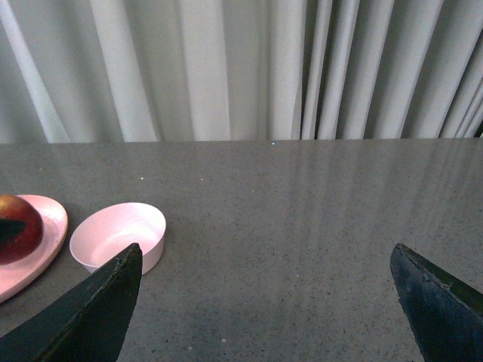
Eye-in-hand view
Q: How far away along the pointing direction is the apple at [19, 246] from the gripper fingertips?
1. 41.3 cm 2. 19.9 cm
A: 2
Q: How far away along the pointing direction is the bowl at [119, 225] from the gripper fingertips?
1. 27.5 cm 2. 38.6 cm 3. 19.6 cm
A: 1
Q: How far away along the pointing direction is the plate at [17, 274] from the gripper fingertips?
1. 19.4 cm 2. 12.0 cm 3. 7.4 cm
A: 1
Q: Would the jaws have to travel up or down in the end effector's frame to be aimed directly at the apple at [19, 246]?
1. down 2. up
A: 1
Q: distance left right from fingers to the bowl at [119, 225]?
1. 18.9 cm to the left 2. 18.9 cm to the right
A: 1
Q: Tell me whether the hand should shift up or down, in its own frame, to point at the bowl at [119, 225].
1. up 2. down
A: 2
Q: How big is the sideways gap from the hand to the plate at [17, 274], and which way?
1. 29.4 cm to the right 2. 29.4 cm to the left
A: 2
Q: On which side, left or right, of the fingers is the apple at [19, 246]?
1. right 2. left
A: 2
